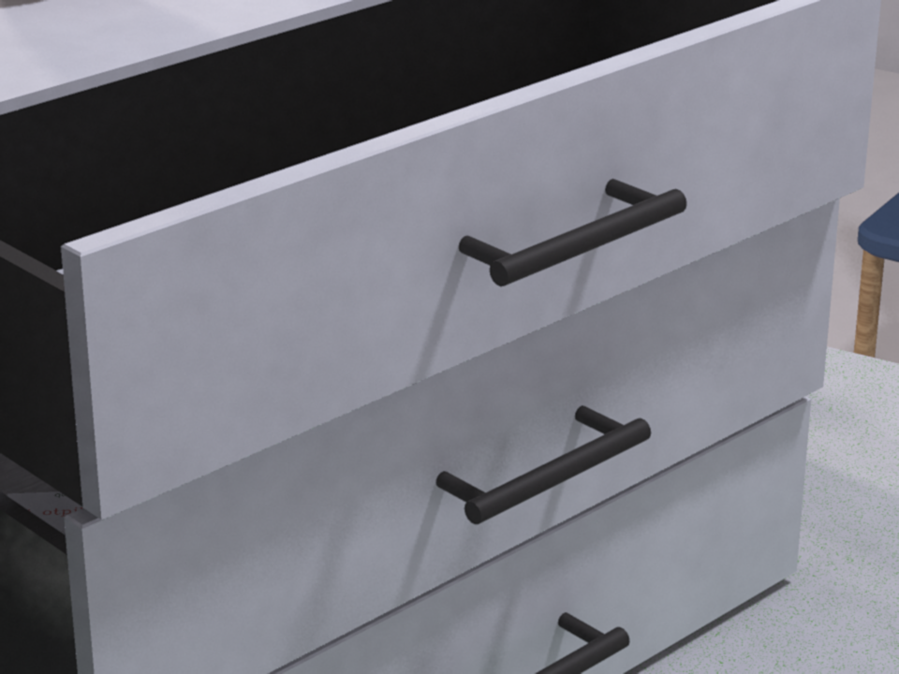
**Question:** 500 mm: is the spot at pixel (625, 447) farther than that from the camera? Return a boolean.
**Answer:** true

**Question:** Out of the spot at pixel (83, 324) and the spot at pixel (398, 625), which is closer in? Tell me briefly.
**Answer:** Should be the spot at pixel (83, 324).

**Question:** What is the depth value of the spot at pixel (145, 350)? Answer in a sentence.
**Answer:** The depth is 829 mm.

**Question:** What's the spatial distance between the spot at pixel (145, 350) and the spot at pixel (62, 503)? Tell me briefly.
**Answer:** Just about 217 mm.

**Question:** So how far away from us is the spot at pixel (62, 503) in this picture? Tell me briefly.
**Answer:** Close to 1025 mm.

**Question:** does the spot at pixel (416, 579) sit further than 2000 mm away from the lens
Return a boolean.
**Answer:** false

**Question:** Between the spot at pixel (702, 279) and the spot at pixel (398, 625), what's the distance? Tell me briefly.
**Answer:** Best guess: 224 mm.

**Question:** How much distance separates the camera from the spot at pixel (702, 279)? Tell me briefly.
**Answer:** 1082 mm, roughly.

